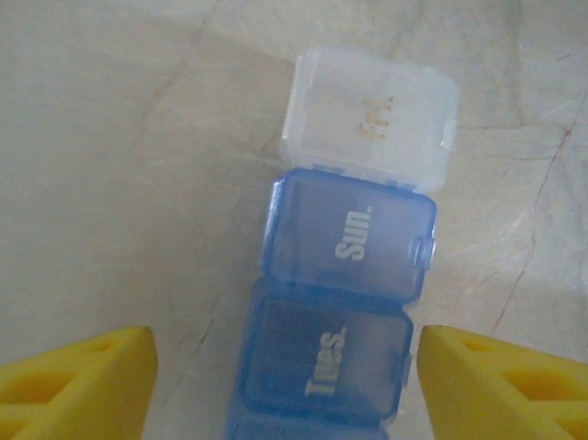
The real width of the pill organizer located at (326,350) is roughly 40 millimetres.
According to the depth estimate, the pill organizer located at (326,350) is 93 millimetres from the camera.
